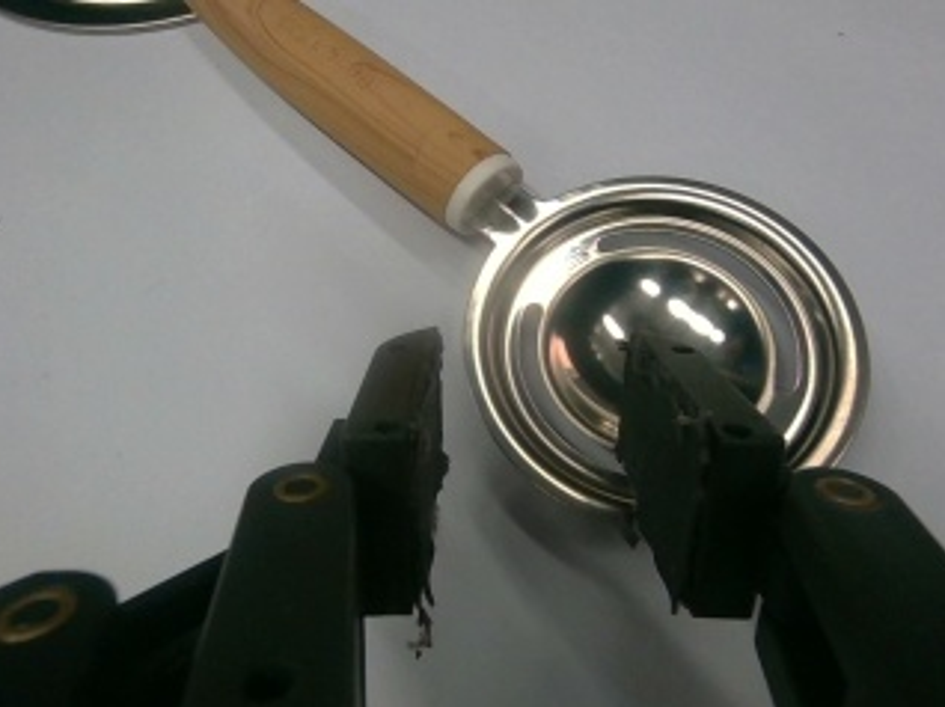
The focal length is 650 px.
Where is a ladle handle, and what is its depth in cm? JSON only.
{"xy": [378, 114], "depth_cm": 14.0}
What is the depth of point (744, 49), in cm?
17.0
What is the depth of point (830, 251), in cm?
14.3
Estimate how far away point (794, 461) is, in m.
0.113
